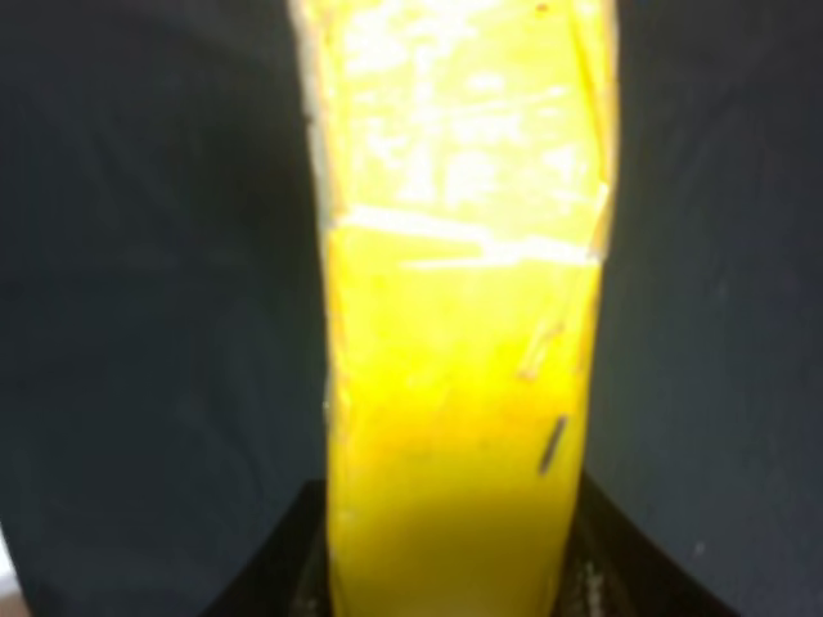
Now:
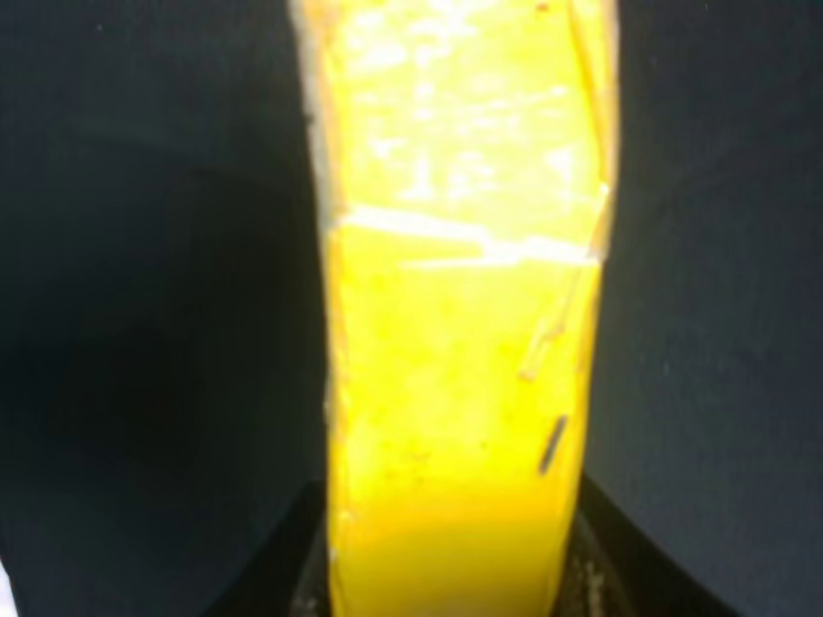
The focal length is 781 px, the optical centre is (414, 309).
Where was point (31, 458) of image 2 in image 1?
[3, 370]
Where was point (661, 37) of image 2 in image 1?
out of view
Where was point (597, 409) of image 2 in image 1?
[643, 327]
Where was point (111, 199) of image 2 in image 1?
[83, 71]
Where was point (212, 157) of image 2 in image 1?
[202, 20]
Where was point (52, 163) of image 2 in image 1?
[13, 26]
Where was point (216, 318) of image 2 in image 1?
[210, 215]
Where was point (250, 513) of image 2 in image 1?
[251, 435]
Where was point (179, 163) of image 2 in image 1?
[162, 28]
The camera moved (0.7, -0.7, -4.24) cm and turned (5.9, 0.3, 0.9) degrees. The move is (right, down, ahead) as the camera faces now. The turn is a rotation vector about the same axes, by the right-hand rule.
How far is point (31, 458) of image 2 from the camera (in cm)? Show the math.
In image 1: (3, 370)
Lens distortion: small
Without the rotation = (3, 370) rotated by (-5.9, -0.3, -0.9) degrees = (-6, 459)
Parallax in x = -6 - 31 = -37 px
Pixels from centre = -6 - 414 = -420 px
Depth = (focal length × move right - pixels from centre × move ahead) / parallax = (781 × 0.7 - (-420) × (-4.24)) / (-37) = (546.7 - 1780.8) / (-37) = -1234.1 / (-37) = 33.4 cm
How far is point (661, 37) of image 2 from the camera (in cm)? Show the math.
In image 1: out of view, so can't triangulate
Estimated depth ≈ 32.3 cm
